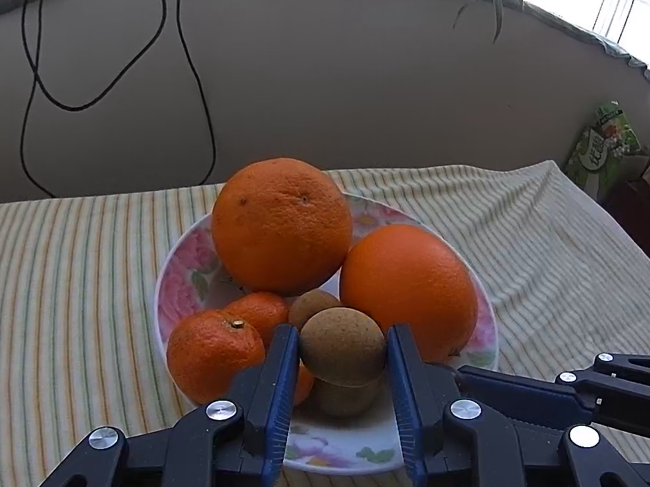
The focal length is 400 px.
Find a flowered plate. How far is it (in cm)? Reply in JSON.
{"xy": [195, 280], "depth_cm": 19.3}
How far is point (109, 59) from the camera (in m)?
0.34
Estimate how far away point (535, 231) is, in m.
0.34
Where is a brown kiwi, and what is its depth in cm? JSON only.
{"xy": [342, 341], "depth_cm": 11.2}
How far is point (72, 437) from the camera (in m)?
0.13
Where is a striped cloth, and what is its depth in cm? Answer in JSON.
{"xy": [55, 356], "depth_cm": 15.9}
